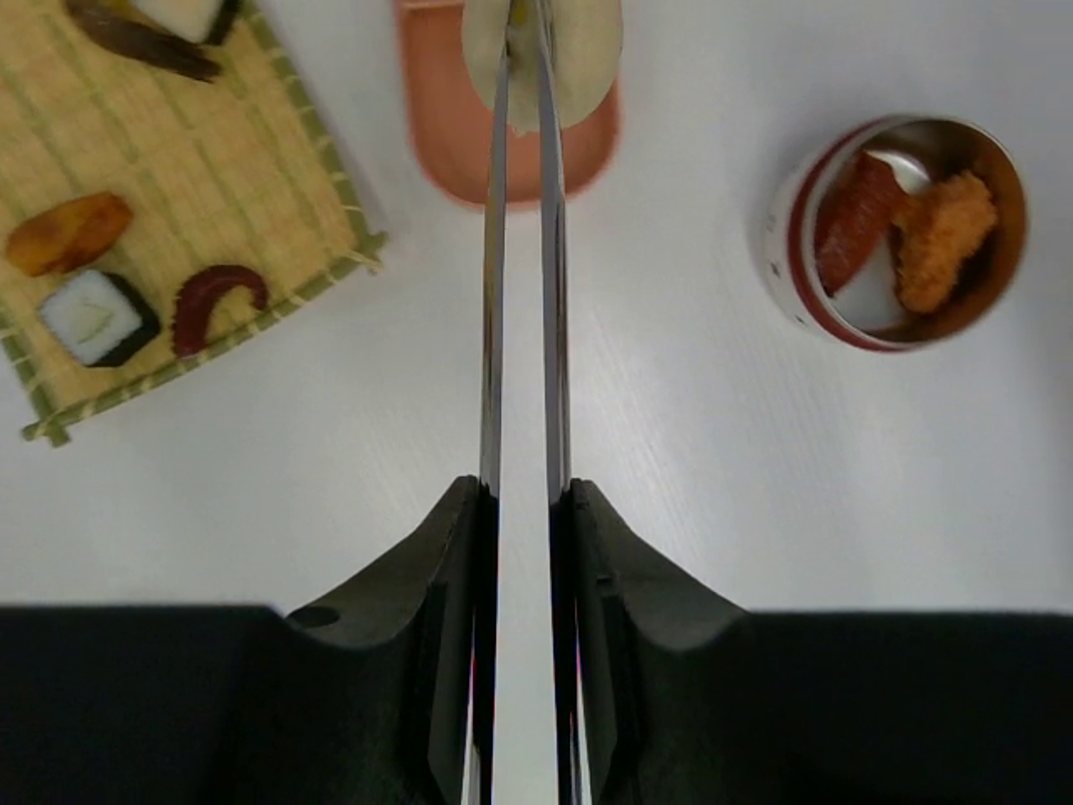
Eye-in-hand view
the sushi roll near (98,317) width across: 4 centimeters
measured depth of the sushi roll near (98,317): 33 centimeters
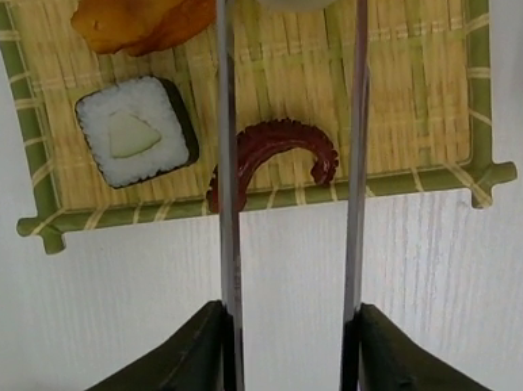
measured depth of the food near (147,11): 22 centimeters
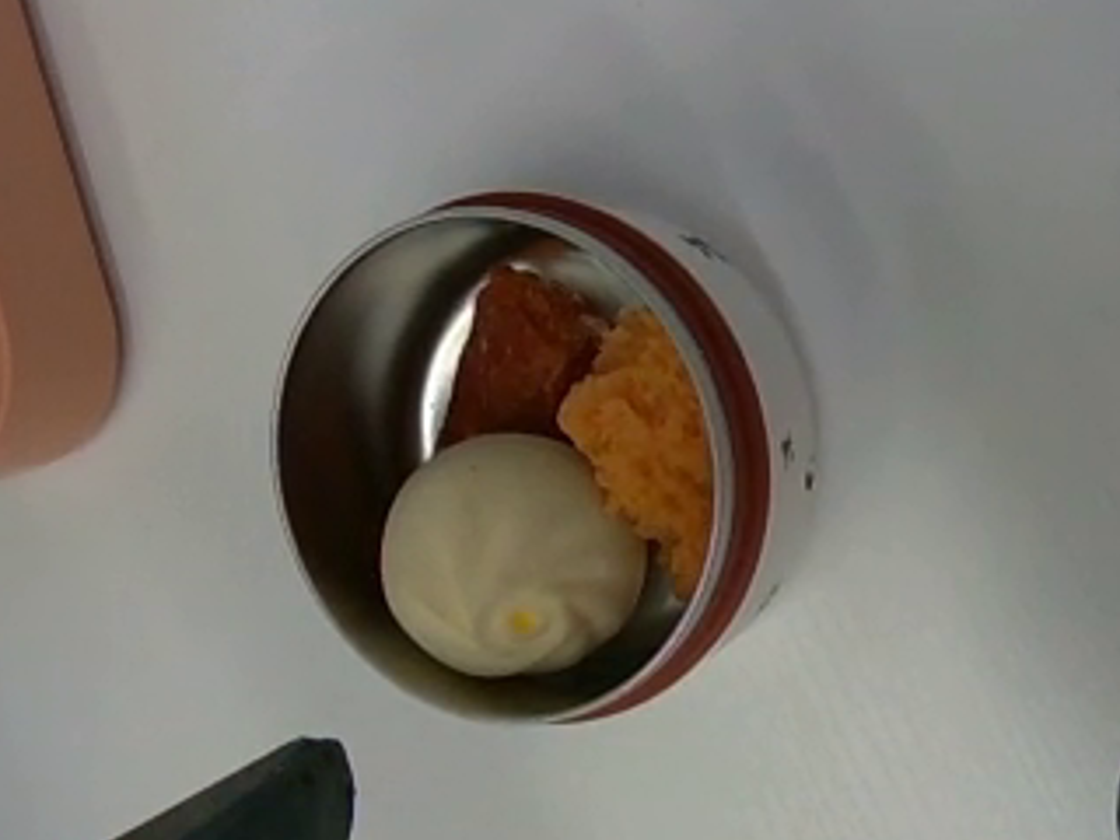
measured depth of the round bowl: 31 centimeters
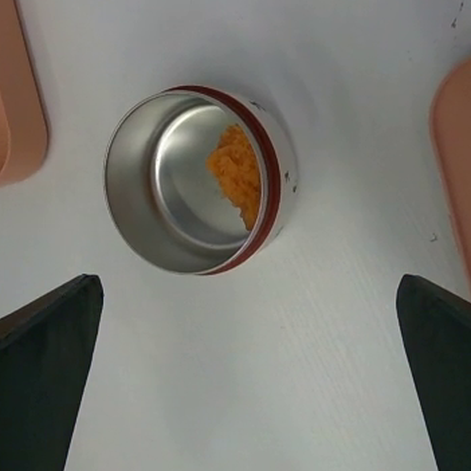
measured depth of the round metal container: 37 centimeters
